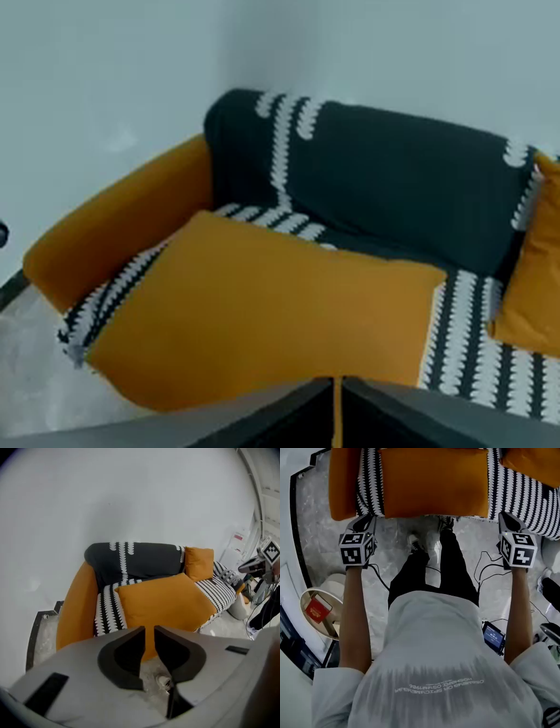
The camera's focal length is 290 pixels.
Operator: Is pixel <439, 345> more in the foreground than pixel <348, 365>?
Robot: No.
Operator: How distant is pixel <88, 321> from pixel <557, 359>? Reply in plain English.
Robot: As the crow flies, pixel <557, 359> to pixel <88, 321> is 88.8 cm.
Operator: Which is further off, pixel <402, 241> or pixel <138, 340>? Reply in plain English.
Robot: Seen from the camera, of pixel <402, 241> and pixel <138, 340> the further one is pixel <402, 241>.
Operator: What distance is there between pixel <439, 345> and pixel <138, 340>? Reply in plain English.
Robot: Measured in 3D, the distance from pixel <439, 345> to pixel <138, 340> is 48.9 cm.
Operator: Pixel <452, 324> and pixel <348, 365>: distance? Reply in plain English.
Robot: The 3D distance between pixel <452, 324> and pixel <348, 365> comes to 25.5 cm.
Operator: Between pixel <452, 324> and pixel <88, 321>, which is nearer the lens? Reply in plain English.
Robot: Checking pixel <88, 321> against pixel <452, 324>, the one with less depth is pixel <452, 324>.
Operator: What's the depth to pixel <557, 359>? Reply in plain English.
Robot: From the lens, pixel <557, 359> is about 32.0 cm away.
